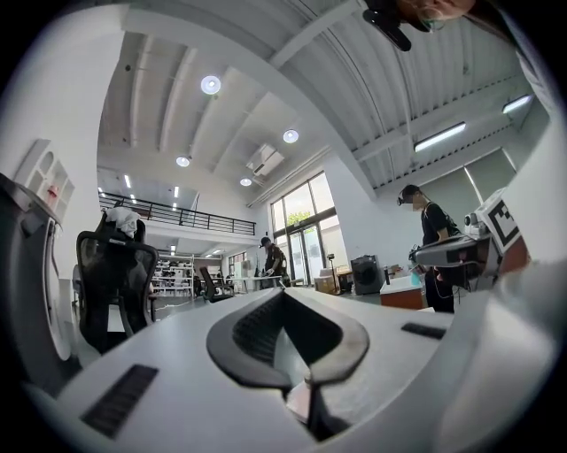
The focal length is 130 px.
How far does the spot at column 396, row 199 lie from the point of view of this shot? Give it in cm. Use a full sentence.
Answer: The depth of the spot at column 396, row 199 is 302.0 cm.
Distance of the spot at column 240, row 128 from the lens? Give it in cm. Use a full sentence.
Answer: The depth of the spot at column 240, row 128 is 432.8 cm.
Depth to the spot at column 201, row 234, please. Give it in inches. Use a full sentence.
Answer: Looking through the camera, the spot at column 201, row 234 is about 205.6 in away.
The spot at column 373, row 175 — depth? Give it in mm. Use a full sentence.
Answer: Along the camera's viewing axis, the spot at column 373, row 175 is 2895 mm out.
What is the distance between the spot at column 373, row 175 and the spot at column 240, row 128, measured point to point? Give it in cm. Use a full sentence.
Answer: The estimated distance from the spot at column 240, row 128 to the spot at column 373, row 175 is 480.5 cm.
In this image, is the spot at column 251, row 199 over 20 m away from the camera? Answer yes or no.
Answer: no
